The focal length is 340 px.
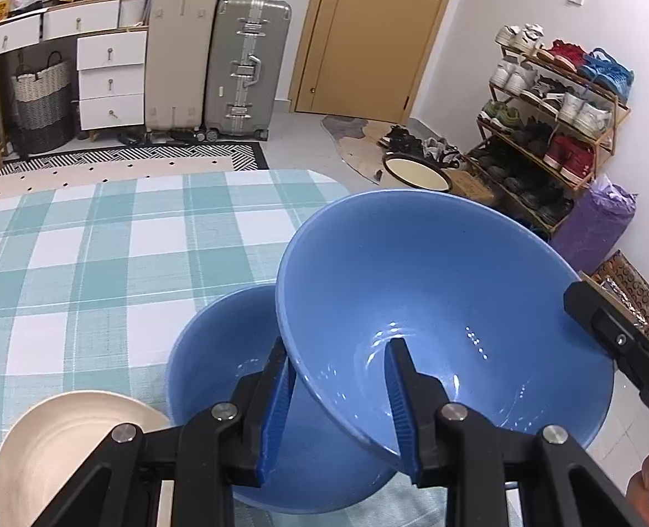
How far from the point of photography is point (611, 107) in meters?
1.046

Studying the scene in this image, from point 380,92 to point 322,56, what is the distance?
605 millimetres

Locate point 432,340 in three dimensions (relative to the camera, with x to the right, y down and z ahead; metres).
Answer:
(0.069, 0.050, 0.209)

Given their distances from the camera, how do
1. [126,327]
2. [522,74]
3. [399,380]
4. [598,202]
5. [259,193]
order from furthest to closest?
[522,74], [598,202], [259,193], [126,327], [399,380]

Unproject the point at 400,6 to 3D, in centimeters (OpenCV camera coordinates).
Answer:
(55.7, -196.0, 200.2)

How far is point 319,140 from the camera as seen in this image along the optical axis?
2126 millimetres

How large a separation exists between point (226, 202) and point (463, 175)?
1616 millimetres

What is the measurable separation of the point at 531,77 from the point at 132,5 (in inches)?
83.08

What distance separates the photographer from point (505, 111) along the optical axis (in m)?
1.589

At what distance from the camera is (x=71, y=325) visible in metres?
0.334

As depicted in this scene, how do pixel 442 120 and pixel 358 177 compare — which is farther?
pixel 442 120

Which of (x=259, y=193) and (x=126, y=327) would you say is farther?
(x=259, y=193)

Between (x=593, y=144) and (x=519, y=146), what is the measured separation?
44.8 cm

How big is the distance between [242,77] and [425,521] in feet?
6.207

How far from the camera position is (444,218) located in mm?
208

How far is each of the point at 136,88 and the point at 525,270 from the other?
1899 mm

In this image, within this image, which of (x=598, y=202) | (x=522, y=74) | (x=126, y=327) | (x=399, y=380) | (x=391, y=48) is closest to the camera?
(x=399, y=380)

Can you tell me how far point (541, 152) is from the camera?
4.683 feet

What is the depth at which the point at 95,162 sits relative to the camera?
1462mm

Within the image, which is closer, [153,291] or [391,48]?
[153,291]

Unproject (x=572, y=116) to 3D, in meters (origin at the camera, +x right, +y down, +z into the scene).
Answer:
(1.139, -0.675, 1.151)

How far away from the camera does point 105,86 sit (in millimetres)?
1334

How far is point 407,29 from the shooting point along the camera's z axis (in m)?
2.156
